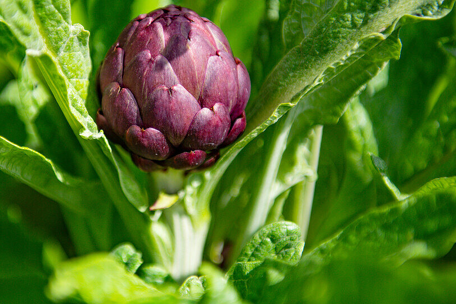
distance camera to the artichoke near x=173, y=90: 0.362 metres.
width of the artichoke near x=173, y=90 in scene: 0.080 metres.
the artichoke stem near x=185, y=242 breadth: 0.018 metres.
